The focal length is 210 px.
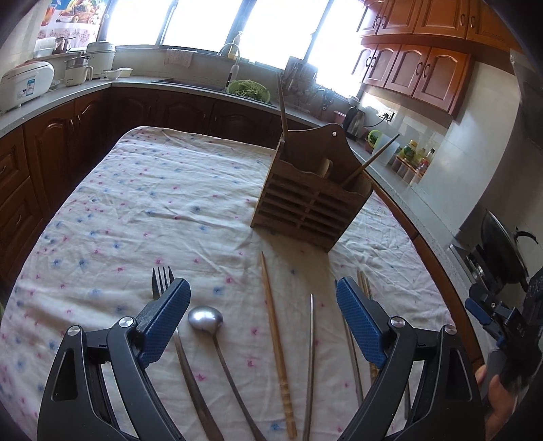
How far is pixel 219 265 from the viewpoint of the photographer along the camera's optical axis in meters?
0.247

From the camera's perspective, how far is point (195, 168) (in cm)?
39.7

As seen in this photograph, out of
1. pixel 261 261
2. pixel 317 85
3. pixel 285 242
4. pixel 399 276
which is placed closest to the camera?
pixel 261 261

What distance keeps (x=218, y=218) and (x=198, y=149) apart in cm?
24.4

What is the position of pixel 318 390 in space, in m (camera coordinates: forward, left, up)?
(0.159, -0.059, -0.173)

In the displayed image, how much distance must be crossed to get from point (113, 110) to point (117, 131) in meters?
0.150

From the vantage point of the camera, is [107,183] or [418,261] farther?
[418,261]

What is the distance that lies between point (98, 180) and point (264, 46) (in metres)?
1.784

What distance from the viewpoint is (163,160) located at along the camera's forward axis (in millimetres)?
383

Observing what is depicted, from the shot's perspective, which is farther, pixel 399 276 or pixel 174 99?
pixel 174 99

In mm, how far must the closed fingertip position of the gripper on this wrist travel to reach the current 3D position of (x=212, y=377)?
113

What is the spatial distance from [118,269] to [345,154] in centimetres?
34.5

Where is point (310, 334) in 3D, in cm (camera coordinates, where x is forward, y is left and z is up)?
(21.1, -5.6, -12.9)

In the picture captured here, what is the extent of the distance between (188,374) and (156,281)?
99 mm

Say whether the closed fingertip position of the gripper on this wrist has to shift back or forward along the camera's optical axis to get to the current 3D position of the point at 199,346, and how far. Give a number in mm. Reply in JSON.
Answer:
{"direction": "forward", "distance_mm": 35}

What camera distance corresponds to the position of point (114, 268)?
0.187 meters

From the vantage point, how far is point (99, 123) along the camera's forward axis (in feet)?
2.877

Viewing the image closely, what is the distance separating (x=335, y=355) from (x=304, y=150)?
0.281 meters

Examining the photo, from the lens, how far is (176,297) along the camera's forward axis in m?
0.094

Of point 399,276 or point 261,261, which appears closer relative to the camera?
point 261,261

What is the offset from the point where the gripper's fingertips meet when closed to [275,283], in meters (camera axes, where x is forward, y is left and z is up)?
(0.123, -0.018, -0.041)

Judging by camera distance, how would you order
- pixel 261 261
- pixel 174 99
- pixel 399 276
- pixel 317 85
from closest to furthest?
pixel 261 261 < pixel 399 276 < pixel 174 99 < pixel 317 85

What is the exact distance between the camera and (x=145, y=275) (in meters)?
0.198

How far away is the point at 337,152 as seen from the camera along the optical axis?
0.294 metres

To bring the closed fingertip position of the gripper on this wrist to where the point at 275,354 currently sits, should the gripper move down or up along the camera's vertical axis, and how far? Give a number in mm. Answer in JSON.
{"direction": "down", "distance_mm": 99}

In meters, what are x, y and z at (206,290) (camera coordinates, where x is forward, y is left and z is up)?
(0.215, 0.059, -0.074)

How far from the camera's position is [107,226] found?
22.2cm
